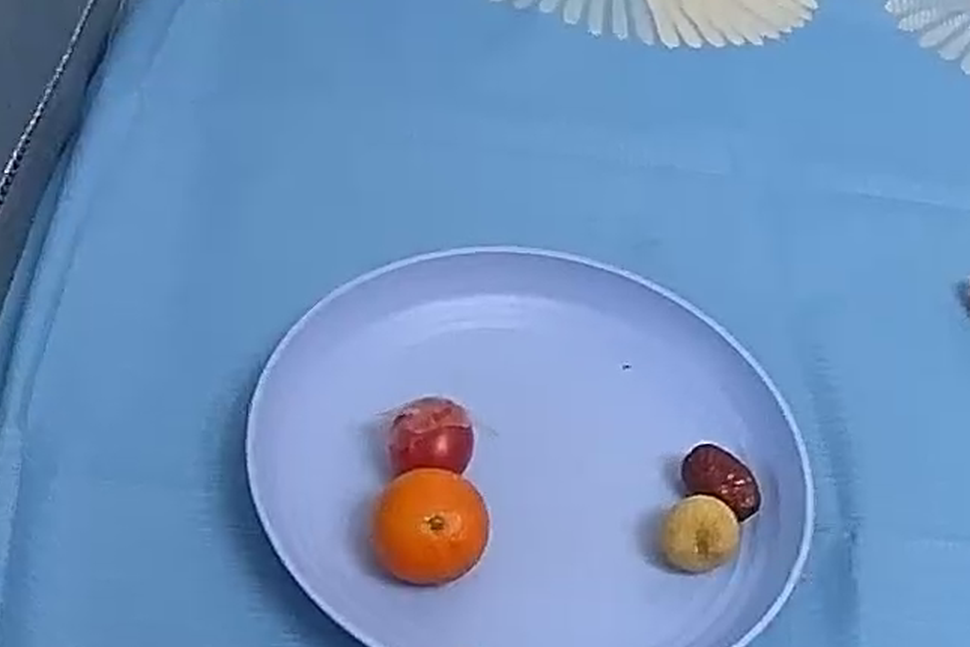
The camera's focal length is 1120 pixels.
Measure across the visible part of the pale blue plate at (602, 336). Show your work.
True size ≈ 20.6 cm
Edges: (246, 417), (814, 524)
Size in the image = √((814 − 246)² + (524 − 417)²) = 578 px
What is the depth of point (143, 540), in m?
0.370
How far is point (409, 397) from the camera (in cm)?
42.3
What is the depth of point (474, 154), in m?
0.532
